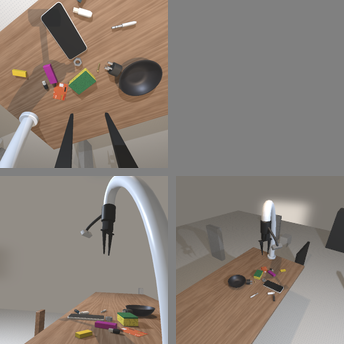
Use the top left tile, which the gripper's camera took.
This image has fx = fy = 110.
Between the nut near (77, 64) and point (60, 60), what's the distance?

6.5 centimeters

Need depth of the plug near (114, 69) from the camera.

38.4 centimeters

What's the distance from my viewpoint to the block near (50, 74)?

40.5 centimeters

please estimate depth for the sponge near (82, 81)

40.7 centimeters

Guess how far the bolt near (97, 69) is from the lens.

41.5 centimeters

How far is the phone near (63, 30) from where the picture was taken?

34.2 centimeters

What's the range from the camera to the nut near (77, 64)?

39.8 centimeters

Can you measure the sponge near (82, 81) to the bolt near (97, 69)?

7.1 centimeters

